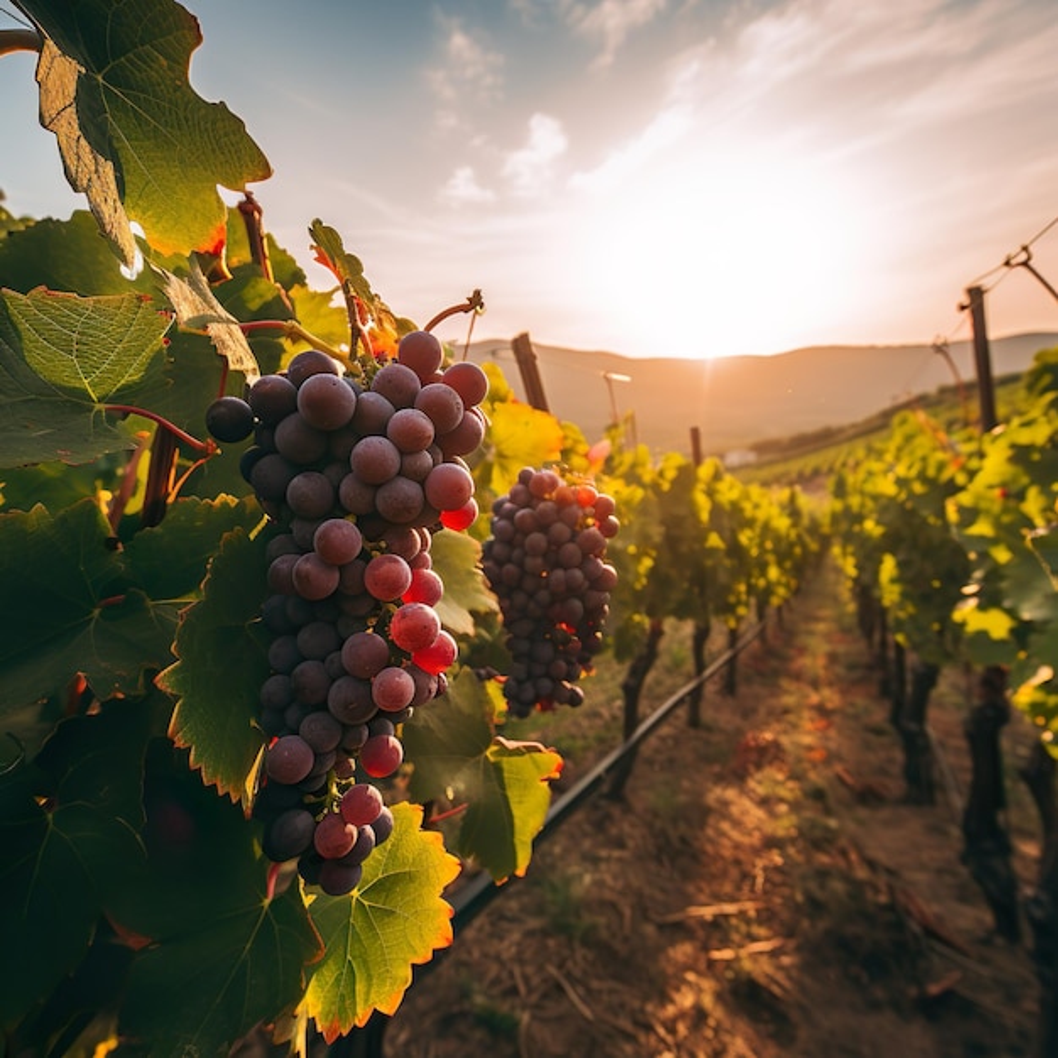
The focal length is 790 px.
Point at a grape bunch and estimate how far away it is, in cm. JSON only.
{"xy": [349, 580], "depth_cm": 29.3}
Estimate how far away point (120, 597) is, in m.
0.333
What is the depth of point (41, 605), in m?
0.319
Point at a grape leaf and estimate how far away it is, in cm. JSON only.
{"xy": [222, 666], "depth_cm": 30.0}
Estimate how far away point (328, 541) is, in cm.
27.9
